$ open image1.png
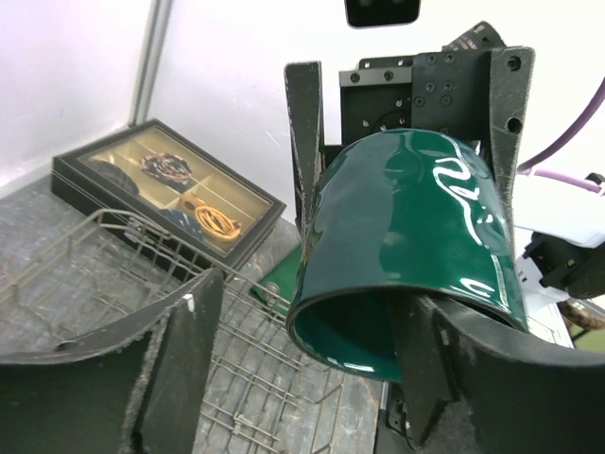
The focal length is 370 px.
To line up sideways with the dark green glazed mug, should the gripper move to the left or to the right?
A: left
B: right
B

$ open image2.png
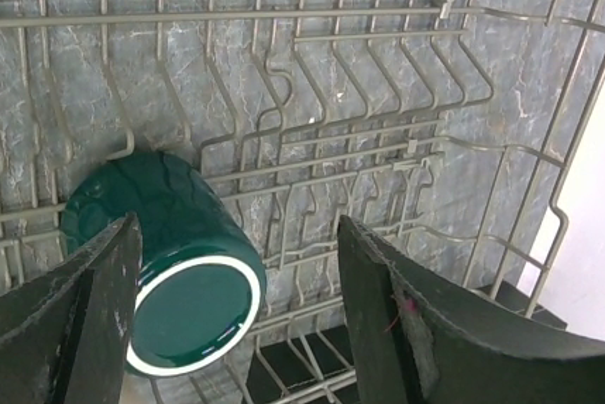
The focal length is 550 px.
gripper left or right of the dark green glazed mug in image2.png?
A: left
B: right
B

